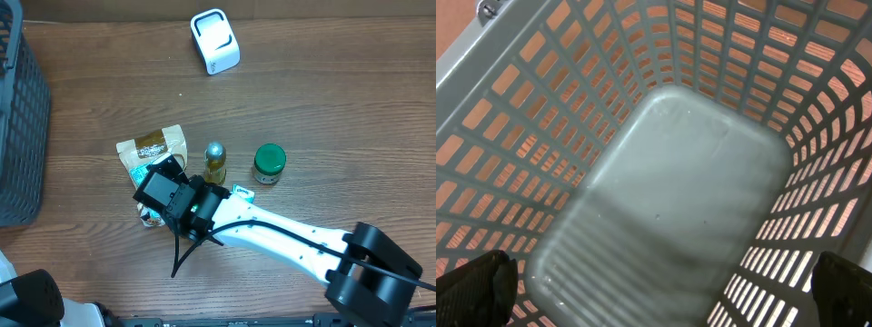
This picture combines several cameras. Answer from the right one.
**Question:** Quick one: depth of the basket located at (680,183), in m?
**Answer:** 0.408

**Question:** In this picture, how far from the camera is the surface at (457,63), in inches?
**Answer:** 7.6

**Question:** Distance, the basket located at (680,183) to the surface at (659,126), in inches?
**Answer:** 3.6

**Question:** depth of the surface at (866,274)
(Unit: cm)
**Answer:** 7.5

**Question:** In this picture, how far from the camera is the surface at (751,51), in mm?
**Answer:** 296

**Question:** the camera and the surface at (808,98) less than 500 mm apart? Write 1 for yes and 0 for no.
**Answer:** 1

